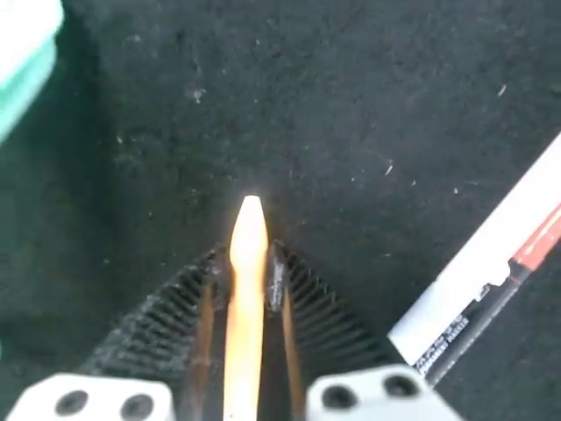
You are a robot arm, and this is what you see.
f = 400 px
Input: I'd like the distance from the camera to the marker at x=491, y=262. I need it in millimeters.
Output: 135
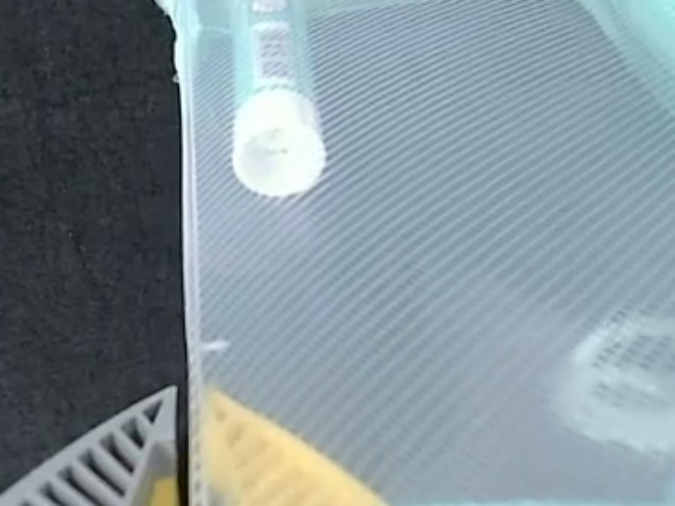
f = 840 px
Input: I'd like the distance from the camera to the point at x=154, y=154. I need it in millimeters.
Output: 215
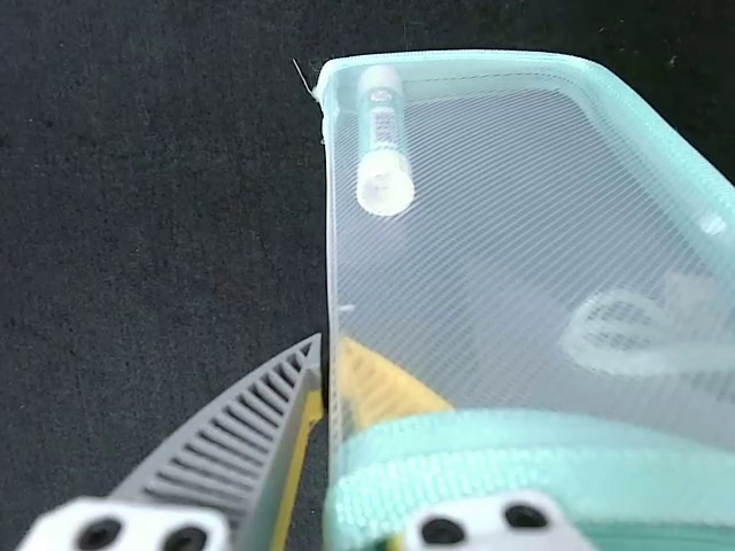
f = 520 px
Input: I'd like the distance from the camera to the point at x=64, y=476. I need it in millimeters.
Output: 257
